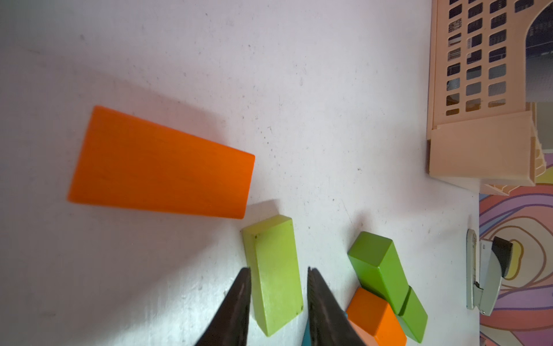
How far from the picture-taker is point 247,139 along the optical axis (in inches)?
4.82

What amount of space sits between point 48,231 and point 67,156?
0.092 ft

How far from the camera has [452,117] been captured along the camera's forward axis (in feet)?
0.874

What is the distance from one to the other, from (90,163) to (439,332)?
0.483m

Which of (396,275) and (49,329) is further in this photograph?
(396,275)

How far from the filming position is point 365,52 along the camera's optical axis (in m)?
0.197

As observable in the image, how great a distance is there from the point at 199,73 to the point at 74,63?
0.162 feet

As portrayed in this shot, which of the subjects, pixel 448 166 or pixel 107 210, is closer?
pixel 107 210

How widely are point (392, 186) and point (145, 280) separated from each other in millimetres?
244

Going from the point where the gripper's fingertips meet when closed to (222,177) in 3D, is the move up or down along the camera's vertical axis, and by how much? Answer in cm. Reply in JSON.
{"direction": "up", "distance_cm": 4.7}

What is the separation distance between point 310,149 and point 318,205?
4.3 centimetres

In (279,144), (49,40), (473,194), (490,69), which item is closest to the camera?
(49,40)

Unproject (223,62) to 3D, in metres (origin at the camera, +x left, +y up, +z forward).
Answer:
(0.032, 0.059, 0.114)

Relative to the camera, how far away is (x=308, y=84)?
15.2 centimetres

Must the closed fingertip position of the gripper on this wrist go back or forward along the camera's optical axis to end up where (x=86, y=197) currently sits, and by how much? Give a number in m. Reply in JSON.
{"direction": "back", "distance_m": 0.034}

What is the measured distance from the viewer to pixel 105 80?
8.4 cm

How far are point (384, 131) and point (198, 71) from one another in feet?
0.655

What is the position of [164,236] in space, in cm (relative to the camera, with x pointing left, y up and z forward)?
(5.7, -3.1, 9.7)

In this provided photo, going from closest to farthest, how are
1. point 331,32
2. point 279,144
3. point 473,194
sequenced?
point 279,144 → point 331,32 → point 473,194

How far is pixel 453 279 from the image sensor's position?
14.05 inches

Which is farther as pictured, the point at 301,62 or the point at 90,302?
the point at 301,62

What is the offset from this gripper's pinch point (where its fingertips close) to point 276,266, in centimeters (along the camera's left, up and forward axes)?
(0.1, -0.6, 2.5)

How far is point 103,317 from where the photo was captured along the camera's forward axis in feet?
0.276

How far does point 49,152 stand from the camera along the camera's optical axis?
0.075m

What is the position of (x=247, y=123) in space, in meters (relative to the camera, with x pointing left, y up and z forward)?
(0.019, 0.027, 0.123)

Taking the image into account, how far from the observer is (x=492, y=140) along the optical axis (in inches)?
9.01

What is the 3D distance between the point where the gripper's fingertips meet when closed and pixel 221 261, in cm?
3.8
